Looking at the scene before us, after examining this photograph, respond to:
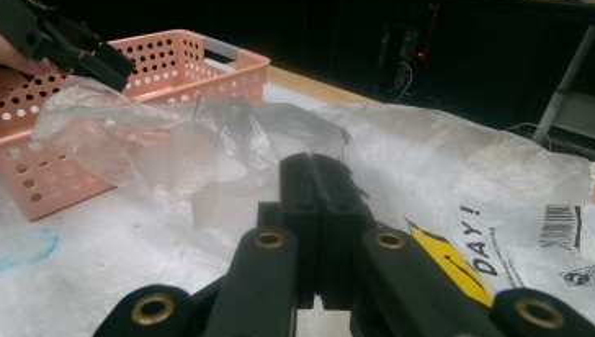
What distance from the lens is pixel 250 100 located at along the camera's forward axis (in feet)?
1.354

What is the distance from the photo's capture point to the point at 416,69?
1972 mm

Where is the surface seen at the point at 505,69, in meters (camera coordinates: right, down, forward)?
(0.894, -0.426, 1.569)

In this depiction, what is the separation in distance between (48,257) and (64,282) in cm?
3.3

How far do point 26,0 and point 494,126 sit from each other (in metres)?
1.807

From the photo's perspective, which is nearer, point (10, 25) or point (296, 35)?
point (10, 25)

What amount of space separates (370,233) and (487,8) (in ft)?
3.485

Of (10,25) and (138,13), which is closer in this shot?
(10,25)

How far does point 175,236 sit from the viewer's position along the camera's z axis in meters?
0.285

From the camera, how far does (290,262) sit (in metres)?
0.065

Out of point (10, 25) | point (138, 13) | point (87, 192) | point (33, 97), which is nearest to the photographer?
point (10, 25)

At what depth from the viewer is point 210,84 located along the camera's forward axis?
360 mm

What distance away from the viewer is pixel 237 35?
1345 mm

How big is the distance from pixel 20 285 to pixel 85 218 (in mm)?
72

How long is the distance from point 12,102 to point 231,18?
3.306 feet

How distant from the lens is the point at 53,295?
234 mm

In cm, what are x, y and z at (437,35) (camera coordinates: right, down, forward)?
(71.3, -68.2, 185.5)

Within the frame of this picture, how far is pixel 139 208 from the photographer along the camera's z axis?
1.024 ft

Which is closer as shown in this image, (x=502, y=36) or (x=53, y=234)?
(x=53, y=234)

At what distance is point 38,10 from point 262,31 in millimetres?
1205

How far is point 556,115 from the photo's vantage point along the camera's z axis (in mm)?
1446

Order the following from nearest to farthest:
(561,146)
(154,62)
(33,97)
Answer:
(33,97) → (154,62) → (561,146)

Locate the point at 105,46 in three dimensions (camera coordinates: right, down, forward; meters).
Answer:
(-0.198, -0.126, 0.358)
